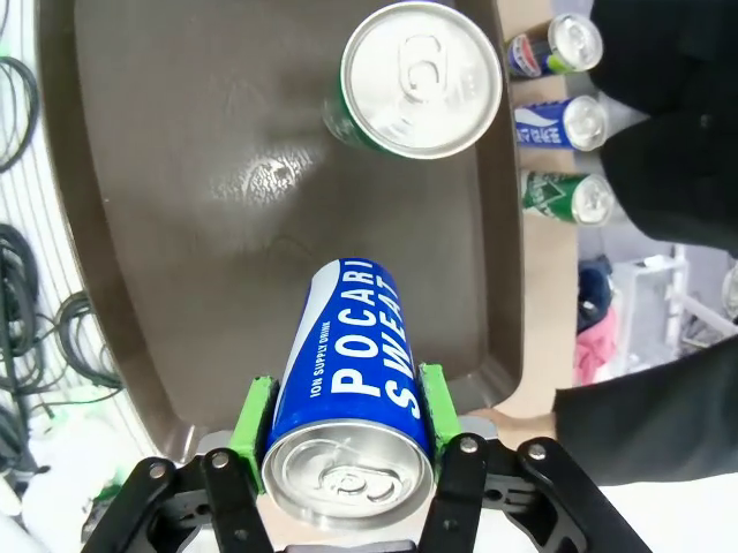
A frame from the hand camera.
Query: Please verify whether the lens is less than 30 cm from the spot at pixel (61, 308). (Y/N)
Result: N
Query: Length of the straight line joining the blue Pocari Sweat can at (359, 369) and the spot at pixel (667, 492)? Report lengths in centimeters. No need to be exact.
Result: approximately 117 cm
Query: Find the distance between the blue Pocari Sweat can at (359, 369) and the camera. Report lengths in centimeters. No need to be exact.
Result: approximately 12 cm
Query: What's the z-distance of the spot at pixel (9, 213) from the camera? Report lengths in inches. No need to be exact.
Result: approximately 20 in
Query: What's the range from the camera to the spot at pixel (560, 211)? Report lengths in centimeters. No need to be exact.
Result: approximately 37 cm
